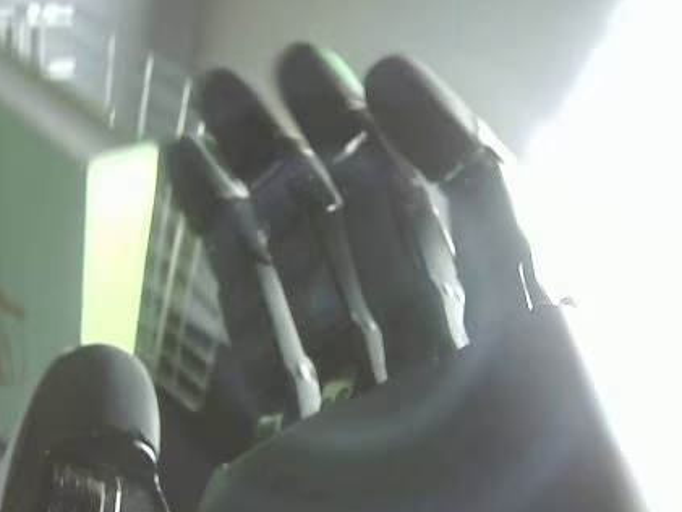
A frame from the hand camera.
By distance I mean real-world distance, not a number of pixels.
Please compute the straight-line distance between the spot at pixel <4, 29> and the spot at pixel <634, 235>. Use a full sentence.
Going straight from the spot at pixel <4, 29> to the spot at pixel <634, 235> covers 42.8 centimeters.
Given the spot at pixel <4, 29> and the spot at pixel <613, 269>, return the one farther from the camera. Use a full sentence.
Comparing how far the spot at pixel <4, 29> and the spot at pixel <613, 269> are from the camera, the farther is the spot at pixel <613, 269>.
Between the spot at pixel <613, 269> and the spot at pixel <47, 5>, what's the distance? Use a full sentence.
The segment joining the spot at pixel <613, 269> and the spot at pixel <47, 5> has a length of 42.0 centimeters.
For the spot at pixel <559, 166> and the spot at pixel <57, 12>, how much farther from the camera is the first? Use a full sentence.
The offset in depth of the spot at pixel <559, 166> relative to the spot at pixel <57, 12> is 8.5 centimeters.
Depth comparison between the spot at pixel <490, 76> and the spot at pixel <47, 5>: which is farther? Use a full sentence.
Seen from the camera, of the spot at pixel <490, 76> and the spot at pixel <47, 5> the further one is the spot at pixel <490, 76>.
